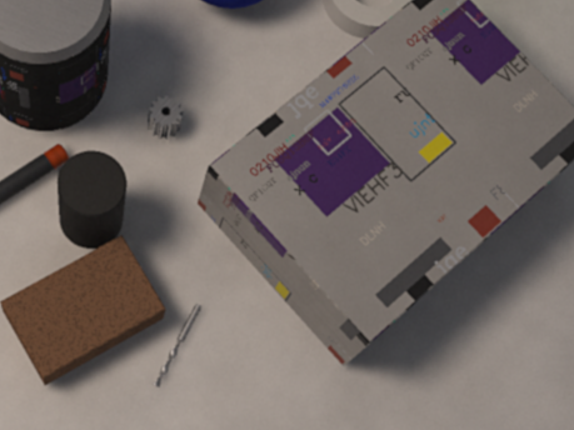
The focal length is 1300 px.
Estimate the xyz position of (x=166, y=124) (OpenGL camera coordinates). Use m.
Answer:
(-0.069, 0.052, -0.742)

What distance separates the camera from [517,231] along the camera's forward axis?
0.78 meters

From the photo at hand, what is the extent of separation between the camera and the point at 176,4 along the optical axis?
78.7 cm

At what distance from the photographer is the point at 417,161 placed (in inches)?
27.75

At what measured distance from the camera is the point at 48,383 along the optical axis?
2.324ft

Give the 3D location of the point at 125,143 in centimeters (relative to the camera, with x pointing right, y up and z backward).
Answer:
(-9.5, 4.2, -75.7)

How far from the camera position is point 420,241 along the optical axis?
2.272 ft

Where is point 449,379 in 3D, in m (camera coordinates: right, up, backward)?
(0.092, -0.094, -0.747)

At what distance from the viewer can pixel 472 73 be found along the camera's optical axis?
72.5 cm

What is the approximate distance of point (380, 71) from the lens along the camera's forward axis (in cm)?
71.7

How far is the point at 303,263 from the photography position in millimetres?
679

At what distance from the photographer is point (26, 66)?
0.66m
